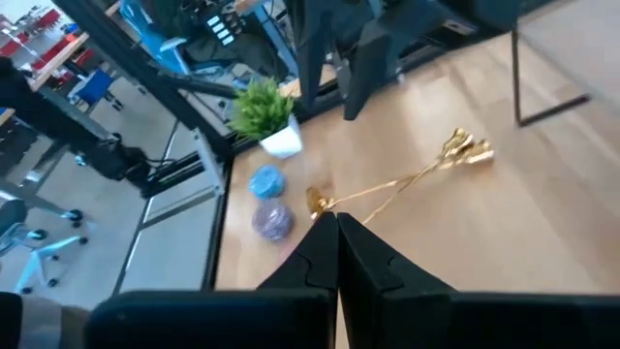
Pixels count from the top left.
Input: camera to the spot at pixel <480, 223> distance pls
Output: 36.6 cm.
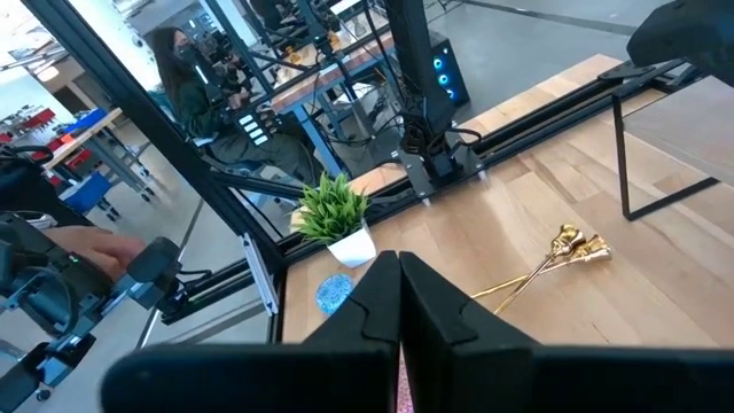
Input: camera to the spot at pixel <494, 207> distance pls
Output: 58.2 cm.
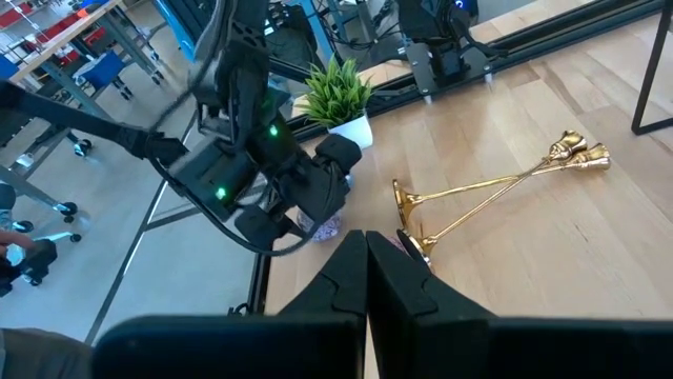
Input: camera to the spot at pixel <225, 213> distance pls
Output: 34.2 cm.
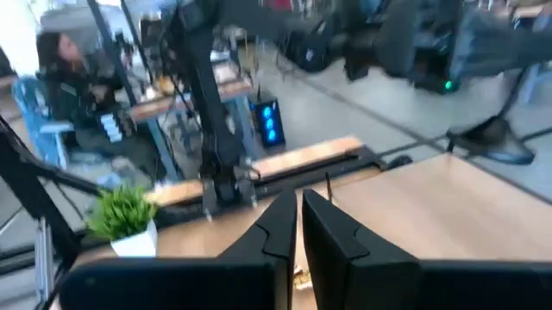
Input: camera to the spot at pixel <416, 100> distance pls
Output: 322.6 cm.
